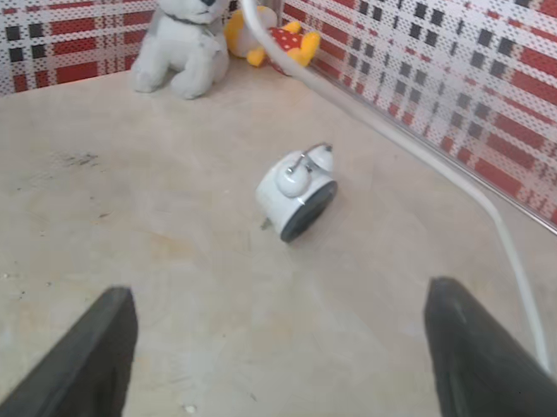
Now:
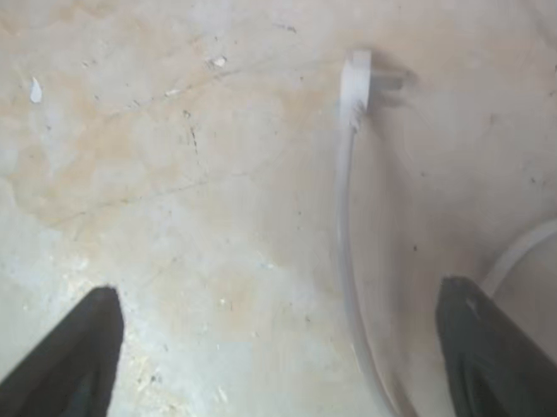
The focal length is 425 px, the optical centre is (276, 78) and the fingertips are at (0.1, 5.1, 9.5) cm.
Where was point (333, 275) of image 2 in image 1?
out of view
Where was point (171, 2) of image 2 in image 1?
[167, 341]
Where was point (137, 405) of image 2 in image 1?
out of view
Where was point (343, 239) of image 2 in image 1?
out of view
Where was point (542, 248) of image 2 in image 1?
out of view
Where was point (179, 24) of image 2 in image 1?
[167, 363]
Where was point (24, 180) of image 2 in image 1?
out of view
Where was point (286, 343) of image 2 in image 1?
out of view
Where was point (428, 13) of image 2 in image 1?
out of view
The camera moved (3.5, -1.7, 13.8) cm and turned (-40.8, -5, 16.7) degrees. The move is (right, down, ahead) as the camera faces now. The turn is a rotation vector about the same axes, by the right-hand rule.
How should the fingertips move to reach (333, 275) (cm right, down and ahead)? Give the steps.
Match in image 1: out of view, so can't triangulate
Depth by eye ≈ 21.4 cm
Right of the camera ≈ 2.9 cm
Down from the camera ≈ 9.3 cm
From the fingertips = (right, down, depth) - fingertips = (2.9, 9.3, 21.4) - (0.1, 5.1, 9.5) = (2.8, 4.2, 11.9) cm
Would the fingertips close on that exact spot? no
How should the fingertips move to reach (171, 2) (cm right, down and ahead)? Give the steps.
Match in image 1: (167, 341)
Lens distortion: small, but non-square pixels can throw off triangulation
Depth by eye ≈ 28.2 cm
Right of the camera ≈ -7.0 cm
Down from the camera ≈ -4.7 cm
From the fingertips = (right, down, depth) - fingertips = (-7.0, -4.7, 28.2) - (0.1, 5.1, 9.5) = (-7.1, -9.8, 18.7) cm
Would the fingertips close on that exact spot? no
